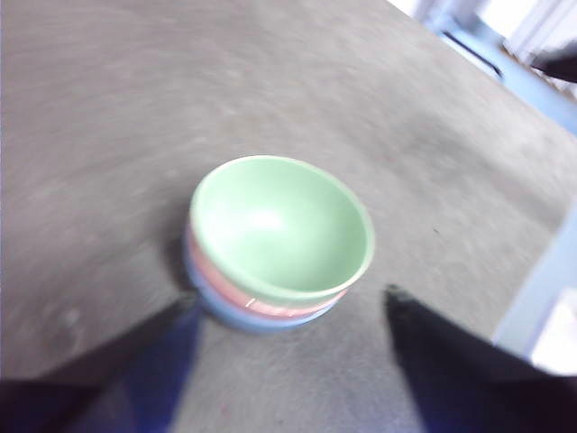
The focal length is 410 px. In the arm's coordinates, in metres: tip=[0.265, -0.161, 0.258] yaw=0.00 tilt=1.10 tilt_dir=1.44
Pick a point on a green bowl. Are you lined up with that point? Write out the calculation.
Green bowl: at (281, 227)
Spot straight below the gripper: below the picture
Error right in the picture ≈ 0.039 m
Error up in the picture ≈ 0.206 m
Picture right, in the arm's axes = (cos(yaw), sin(yaw)) = (cos(0.00), sin(0.00)) = (1.000, 0.000)
Picture up, in the arm's axes = (-sin(yaw), cos(yaw)) = (0.000, 1.000)
Move = error right · picture right + error up · picture up = 0.039 · (1.000, 0.000) + 0.206 · (0.000, 1.000) = (0.039, 0.206) m
New position = tip + move = (0.265, -0.161) + (0.039, 0.206) = (0.304, 0.045) m
Length of the move = √(0.039² + 0.206²) = 0.210 m
Lined up (within 0.02 m)? 0.210 ≥ 0.02, so no
